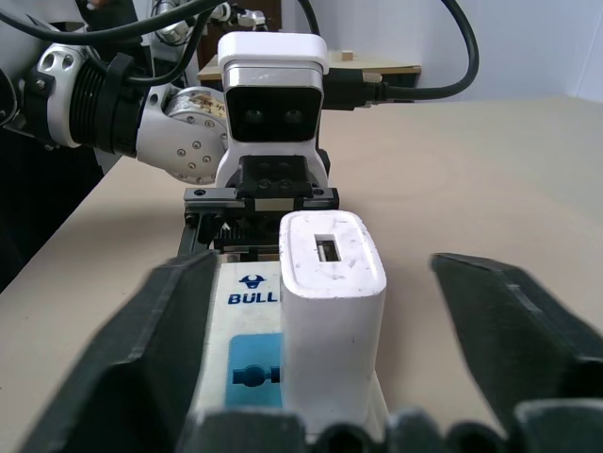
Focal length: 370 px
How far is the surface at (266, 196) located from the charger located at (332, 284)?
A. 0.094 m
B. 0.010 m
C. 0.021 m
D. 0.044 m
A
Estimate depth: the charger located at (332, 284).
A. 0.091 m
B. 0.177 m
A
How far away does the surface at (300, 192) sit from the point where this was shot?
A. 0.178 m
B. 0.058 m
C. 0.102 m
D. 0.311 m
A
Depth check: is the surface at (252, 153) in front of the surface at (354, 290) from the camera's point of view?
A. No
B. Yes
A
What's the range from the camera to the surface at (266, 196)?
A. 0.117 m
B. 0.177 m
B
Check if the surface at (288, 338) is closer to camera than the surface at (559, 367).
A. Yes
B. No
B
